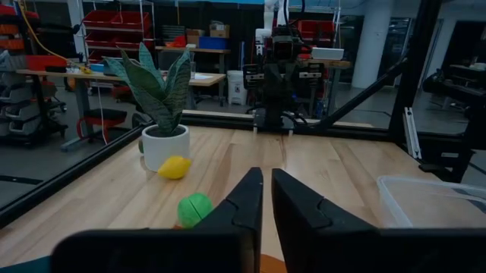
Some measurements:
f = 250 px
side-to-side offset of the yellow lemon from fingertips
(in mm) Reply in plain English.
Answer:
Estimate: 138 mm left.
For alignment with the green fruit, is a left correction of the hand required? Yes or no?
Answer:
yes
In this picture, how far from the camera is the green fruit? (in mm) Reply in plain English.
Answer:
Around 326 mm.
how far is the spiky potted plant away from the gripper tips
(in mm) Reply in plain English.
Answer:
381 mm, roughly.
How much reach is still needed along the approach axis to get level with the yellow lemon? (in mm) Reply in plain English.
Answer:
312 mm or so.
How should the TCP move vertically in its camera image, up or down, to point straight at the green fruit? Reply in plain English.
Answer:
Head down to aim at the green fruit.
